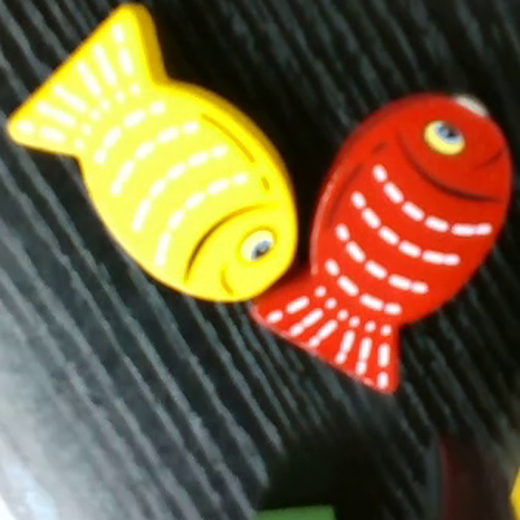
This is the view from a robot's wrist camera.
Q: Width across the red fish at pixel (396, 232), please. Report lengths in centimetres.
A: 2.3 centimetres.
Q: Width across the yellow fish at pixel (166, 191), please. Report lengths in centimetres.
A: 2.4 centimetres.
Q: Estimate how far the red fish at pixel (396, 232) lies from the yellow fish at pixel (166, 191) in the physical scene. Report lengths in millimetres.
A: 31 millimetres.
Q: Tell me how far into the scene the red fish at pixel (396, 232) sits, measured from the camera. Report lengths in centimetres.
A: 12.6 centimetres.
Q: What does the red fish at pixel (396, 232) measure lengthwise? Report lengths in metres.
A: 0.040 metres.
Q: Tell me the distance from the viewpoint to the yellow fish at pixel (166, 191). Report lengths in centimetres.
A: 12.5 centimetres.
